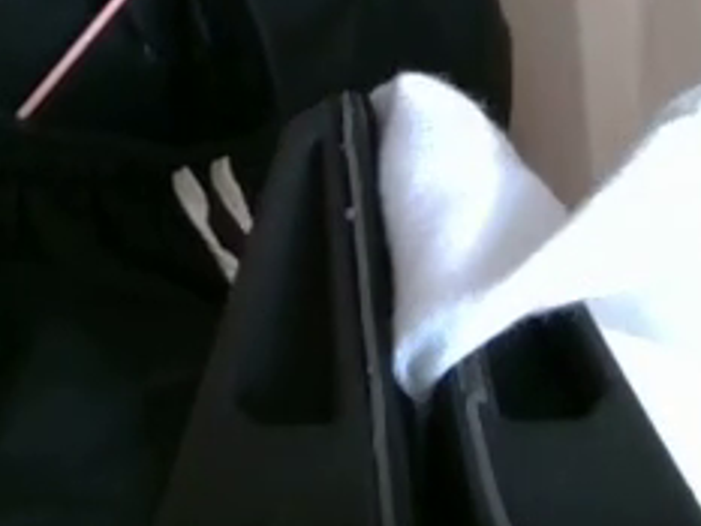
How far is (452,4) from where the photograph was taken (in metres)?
0.585

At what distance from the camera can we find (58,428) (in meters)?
0.398

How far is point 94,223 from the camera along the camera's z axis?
15.64 inches

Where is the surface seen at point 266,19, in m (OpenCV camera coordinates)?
(-0.037, -0.107, 0.413)

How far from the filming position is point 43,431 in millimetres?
392

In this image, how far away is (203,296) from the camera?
45.0 centimetres

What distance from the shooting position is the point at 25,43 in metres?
0.399

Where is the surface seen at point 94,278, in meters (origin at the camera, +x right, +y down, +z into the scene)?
(-0.108, 0.006, 0.403)

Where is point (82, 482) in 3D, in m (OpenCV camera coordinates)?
(-0.115, 0.093, 0.417)

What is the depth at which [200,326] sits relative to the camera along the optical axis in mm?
451

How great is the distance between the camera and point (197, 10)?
1.399 ft

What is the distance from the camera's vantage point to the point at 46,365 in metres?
0.388
